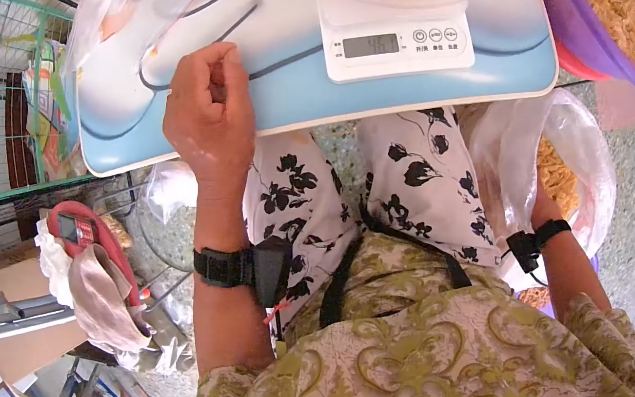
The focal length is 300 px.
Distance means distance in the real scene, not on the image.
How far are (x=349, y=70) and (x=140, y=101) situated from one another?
232 millimetres

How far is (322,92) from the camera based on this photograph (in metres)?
0.258

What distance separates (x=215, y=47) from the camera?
220 millimetres

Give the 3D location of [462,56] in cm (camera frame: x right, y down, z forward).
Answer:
(12.7, -12.6, 22.2)

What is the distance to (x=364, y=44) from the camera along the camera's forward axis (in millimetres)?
230

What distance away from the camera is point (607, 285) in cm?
77.0

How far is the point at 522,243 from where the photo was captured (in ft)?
1.248

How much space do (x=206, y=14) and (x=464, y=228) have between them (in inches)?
15.20

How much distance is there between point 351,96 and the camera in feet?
0.840

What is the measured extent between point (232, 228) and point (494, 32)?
1.028ft

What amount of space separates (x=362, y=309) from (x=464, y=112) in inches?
21.04

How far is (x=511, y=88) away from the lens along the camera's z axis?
240 millimetres

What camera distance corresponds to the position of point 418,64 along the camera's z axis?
9.08 inches

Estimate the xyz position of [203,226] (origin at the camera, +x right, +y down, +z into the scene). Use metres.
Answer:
(-0.107, 0.027, 0.269)

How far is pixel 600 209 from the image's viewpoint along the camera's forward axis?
335 millimetres

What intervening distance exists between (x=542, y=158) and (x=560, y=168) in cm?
5.8

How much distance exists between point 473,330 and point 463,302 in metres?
0.034

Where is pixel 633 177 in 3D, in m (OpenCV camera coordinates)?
(1.197, -0.047, 0.661)
